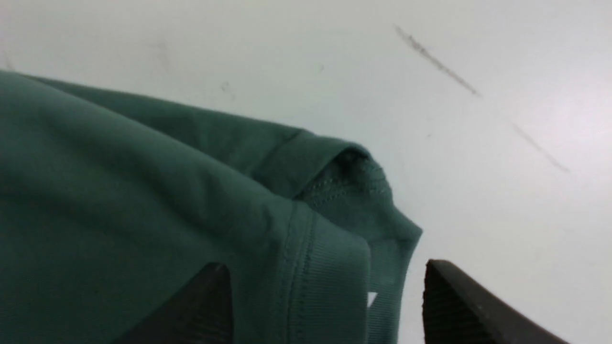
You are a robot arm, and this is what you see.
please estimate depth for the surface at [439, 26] About 15.7 cm
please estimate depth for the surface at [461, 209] About 16.2 cm
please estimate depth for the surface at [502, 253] About 16.2 cm
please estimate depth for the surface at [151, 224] About 15.5 cm
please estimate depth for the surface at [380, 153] About 16.2 cm
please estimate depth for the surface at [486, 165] About 16.1 cm
